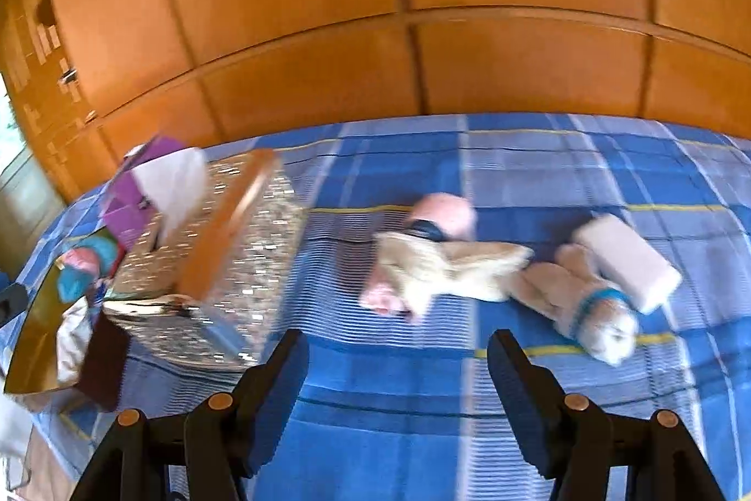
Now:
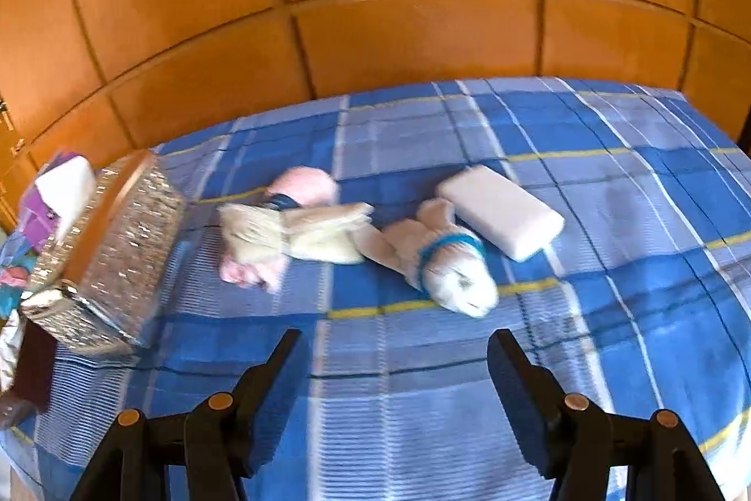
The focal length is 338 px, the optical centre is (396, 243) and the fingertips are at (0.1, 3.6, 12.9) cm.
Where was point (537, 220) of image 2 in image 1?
[660, 275]
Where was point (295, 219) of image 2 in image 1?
[458, 255]
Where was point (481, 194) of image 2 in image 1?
[615, 245]
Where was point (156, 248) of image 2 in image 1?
[280, 261]
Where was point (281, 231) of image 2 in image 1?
[446, 267]
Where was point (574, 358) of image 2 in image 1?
[683, 406]
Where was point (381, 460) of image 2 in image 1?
[525, 496]
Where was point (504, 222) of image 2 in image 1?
[636, 276]
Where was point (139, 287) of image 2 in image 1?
[263, 304]
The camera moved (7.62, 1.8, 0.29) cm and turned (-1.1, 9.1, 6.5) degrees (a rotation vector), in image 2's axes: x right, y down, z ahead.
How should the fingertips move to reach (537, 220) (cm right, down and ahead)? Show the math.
Same point in image 1: (660, 275)
Lens distortion: too large to triangulate
Depth ≈ 24.8 cm
Right of the camera ≈ 11.0 cm
Down from the camera ≈ -1.8 cm
Offset = (right, down, depth) − fingertips = (11.0, -1.8, 24.8) − (0.1, 3.6, 12.9) = (10.9, -5.4, 11.9) cm
Between the fingers? no
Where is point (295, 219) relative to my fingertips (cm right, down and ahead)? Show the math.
Same point in image 1: (458, 255)
Lens distortion: small
Corrected for the turn = (458, 255) rotated by (1.1, -9.1, -6.5) degrees = (404, 244)
Shift in x = 404 − 295 = 109 px
Pixels from centre = 404 − 396 = 8 px
Depth = (focal length × move right − pixels from centre × move ahead) ÷ shift = (338 × 7.62 − 8 × 0.29) ÷ 109 = (2575.56 − 2.32) ÷ 109 = 2573.24 ÷ 109 = 23.6 cm
Right of the camera ≈ -7.4 cm
Down from the camera ≈ -1.7 cm
Offset = (right, down, depth) − fingertips = (-7.4, -1.7, 23.6) − (0.1, 3.6, 12.9) = (-7.5, -5.3, 10.7) cm
Between the fingers? no
